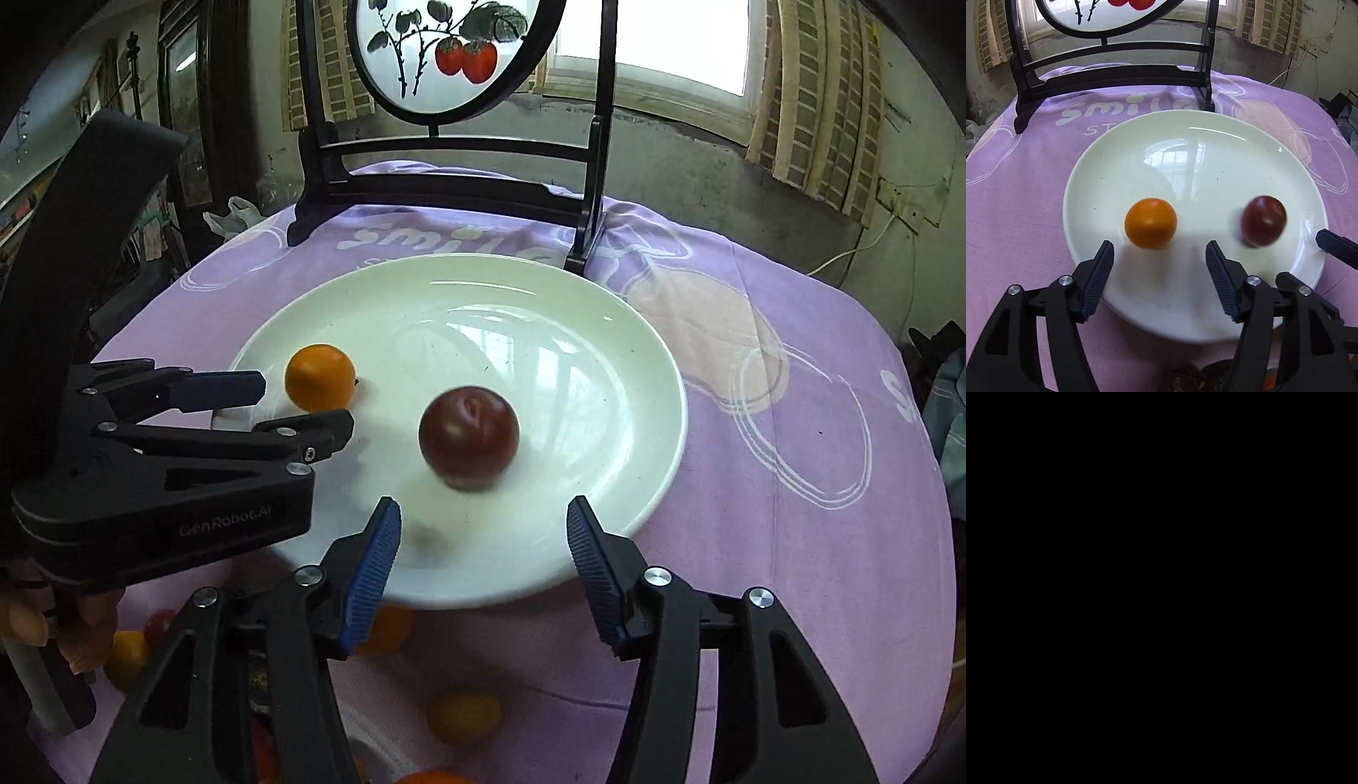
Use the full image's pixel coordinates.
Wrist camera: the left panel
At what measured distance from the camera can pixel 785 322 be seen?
0.844 feet

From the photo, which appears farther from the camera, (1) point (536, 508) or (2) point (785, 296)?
(2) point (785, 296)

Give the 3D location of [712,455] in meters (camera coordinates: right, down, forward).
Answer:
(0.133, 0.026, 0.187)

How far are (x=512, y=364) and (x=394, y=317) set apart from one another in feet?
0.320

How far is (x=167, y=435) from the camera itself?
0.247ft

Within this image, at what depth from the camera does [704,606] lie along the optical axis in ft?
0.222

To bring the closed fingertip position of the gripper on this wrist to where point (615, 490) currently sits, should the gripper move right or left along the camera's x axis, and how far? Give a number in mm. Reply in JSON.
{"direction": "right", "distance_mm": 59}

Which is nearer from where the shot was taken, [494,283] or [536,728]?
[536,728]

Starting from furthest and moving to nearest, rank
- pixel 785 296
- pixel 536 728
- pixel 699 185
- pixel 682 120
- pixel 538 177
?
pixel 538 177
pixel 699 185
pixel 682 120
pixel 785 296
pixel 536 728

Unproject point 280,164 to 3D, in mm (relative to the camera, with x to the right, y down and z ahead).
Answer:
(-807, -975, 1066)

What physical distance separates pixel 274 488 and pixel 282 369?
16.1 centimetres

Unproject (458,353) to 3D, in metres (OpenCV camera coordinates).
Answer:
(-0.017, -0.036, 0.236)

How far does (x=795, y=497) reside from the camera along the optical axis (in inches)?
6.35

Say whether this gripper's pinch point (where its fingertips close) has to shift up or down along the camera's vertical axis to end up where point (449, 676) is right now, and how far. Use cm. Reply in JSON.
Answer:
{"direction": "down", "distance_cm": 7.2}

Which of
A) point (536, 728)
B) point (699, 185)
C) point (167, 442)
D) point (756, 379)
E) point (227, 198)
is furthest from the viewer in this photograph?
point (227, 198)

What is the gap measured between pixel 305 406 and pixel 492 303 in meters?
0.151

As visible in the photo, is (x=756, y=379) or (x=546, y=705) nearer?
(x=546, y=705)

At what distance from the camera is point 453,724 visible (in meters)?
0.098

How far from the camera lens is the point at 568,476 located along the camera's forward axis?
6.99 inches

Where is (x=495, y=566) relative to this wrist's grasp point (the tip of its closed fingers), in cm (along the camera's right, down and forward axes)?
(0.3, 2.7, 1.4)

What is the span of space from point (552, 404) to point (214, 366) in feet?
0.847

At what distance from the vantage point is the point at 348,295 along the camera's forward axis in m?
0.256

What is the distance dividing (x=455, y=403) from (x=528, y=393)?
0.072 metres

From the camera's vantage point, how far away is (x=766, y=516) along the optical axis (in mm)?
158

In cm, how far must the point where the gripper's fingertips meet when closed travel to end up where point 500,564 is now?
3.3

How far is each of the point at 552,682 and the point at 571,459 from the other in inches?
4.24

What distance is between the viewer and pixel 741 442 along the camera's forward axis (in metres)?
0.190
